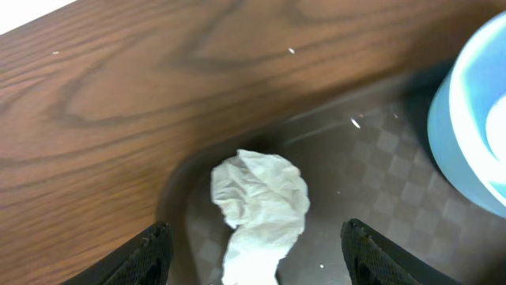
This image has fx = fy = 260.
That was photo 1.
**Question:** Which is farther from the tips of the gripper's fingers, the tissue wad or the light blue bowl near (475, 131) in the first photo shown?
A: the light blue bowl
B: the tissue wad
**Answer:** A: the light blue bowl

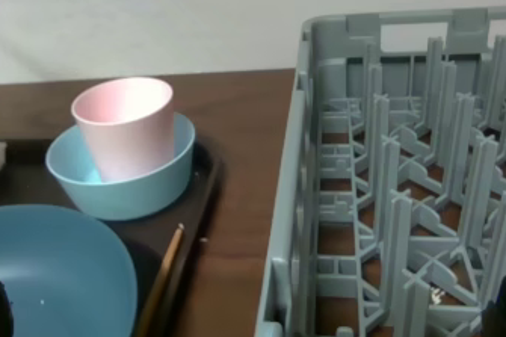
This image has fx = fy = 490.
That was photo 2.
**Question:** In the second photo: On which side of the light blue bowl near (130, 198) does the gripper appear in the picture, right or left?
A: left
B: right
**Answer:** B: right

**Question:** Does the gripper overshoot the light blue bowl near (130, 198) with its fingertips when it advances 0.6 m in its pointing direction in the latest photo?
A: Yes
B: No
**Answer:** A: Yes

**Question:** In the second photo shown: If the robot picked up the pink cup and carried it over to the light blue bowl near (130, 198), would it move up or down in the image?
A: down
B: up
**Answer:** A: down

